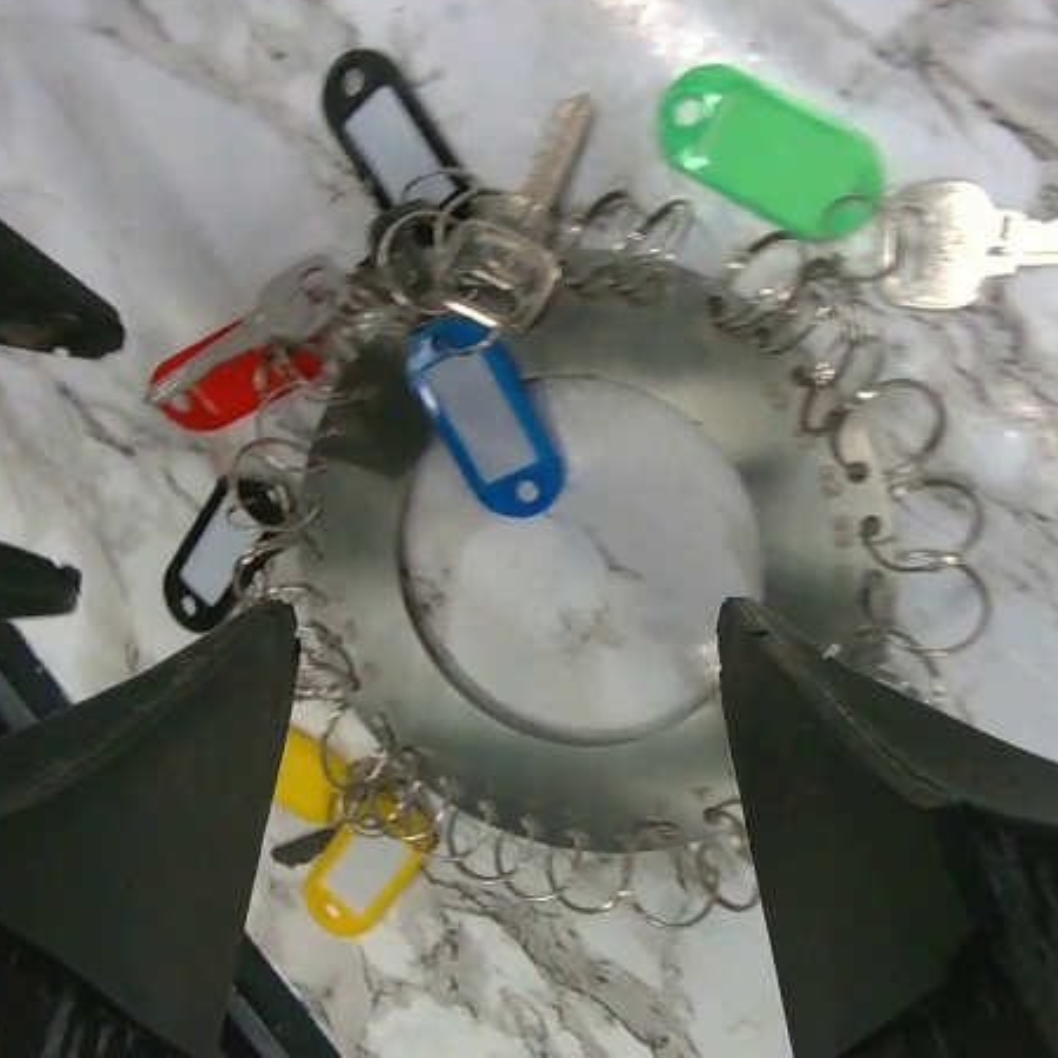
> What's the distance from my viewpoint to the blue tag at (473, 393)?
That's 20.8 cm.
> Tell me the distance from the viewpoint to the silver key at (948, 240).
It's 18.1 cm away.
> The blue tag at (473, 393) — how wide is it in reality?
About 2.2 cm, judging by the image.
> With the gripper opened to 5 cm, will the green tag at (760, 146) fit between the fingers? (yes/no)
yes
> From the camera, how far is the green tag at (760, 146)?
The depth is 18.8 cm.
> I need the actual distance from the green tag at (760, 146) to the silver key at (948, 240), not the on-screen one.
The distance is about 4.2 cm.
